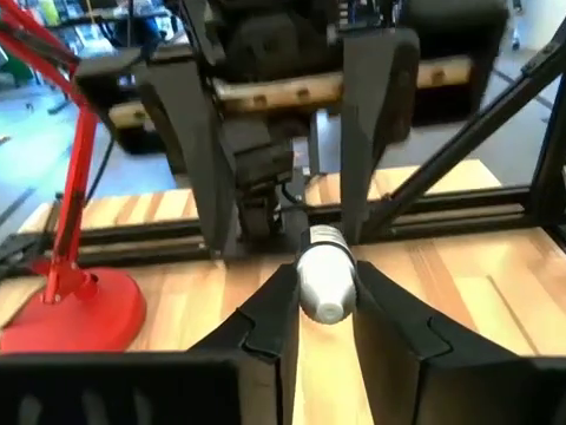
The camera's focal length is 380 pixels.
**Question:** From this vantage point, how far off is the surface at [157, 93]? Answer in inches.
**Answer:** approximately 6.2 inches

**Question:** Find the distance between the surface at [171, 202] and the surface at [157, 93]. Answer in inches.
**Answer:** approximately 19.3 inches

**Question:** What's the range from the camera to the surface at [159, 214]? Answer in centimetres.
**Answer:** approximately 60.2 centimetres

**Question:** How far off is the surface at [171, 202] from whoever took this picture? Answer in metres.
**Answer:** approximately 0.629 metres

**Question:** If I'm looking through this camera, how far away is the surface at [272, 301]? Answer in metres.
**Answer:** approximately 0.080 metres

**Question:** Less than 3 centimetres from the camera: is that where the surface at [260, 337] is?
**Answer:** no

